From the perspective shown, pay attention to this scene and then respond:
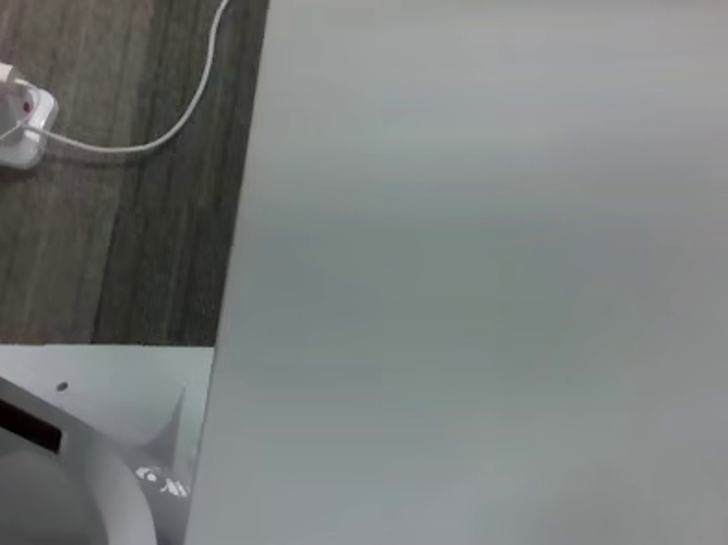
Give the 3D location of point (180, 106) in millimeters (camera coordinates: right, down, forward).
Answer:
(-213, -192, 1323)

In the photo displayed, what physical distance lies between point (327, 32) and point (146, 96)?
1.020 meters

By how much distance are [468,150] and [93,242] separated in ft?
3.356

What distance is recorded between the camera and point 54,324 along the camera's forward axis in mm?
1268

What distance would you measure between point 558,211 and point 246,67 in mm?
1059

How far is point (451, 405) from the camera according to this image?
0.971 feet

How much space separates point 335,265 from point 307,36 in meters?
0.080

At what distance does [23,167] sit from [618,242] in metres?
1.143

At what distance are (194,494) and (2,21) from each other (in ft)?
4.140

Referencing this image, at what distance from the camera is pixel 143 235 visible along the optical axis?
1.277 meters

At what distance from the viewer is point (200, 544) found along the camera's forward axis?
29.8cm

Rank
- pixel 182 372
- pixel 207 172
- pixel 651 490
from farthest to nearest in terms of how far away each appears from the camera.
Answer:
pixel 207 172
pixel 182 372
pixel 651 490

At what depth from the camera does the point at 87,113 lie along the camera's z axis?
135.0 cm

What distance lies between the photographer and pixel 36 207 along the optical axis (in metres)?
1.327

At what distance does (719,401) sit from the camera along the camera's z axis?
0.279 m

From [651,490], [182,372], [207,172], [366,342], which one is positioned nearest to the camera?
[651,490]

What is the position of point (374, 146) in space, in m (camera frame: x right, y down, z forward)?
(0.003, -0.037, 0.334)

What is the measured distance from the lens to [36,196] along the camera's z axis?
1.332 metres

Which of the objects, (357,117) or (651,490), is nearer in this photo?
(651,490)

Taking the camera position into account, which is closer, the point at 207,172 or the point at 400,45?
the point at 400,45

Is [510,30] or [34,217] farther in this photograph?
[34,217]

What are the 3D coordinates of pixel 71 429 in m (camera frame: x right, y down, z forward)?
(-0.196, 0.105, 0.752)

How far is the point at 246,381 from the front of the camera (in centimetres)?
31.4
